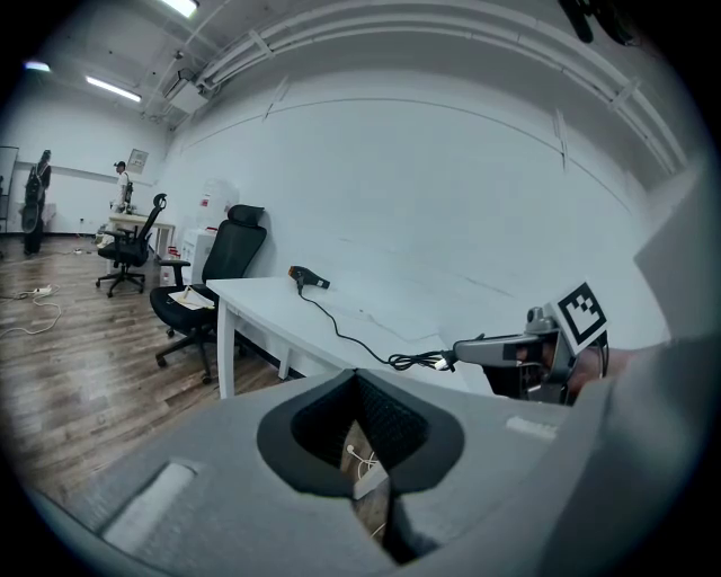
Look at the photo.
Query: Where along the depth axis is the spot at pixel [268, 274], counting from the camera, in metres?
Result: 1.166 metres
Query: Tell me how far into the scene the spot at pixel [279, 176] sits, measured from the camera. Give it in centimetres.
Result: 110.3 centimetres
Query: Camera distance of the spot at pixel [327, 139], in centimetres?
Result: 98.2 centimetres
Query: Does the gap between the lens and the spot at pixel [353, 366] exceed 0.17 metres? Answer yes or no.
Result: yes
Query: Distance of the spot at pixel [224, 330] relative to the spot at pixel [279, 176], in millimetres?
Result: 1166 millimetres
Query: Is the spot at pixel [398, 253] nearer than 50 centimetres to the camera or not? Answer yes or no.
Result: no
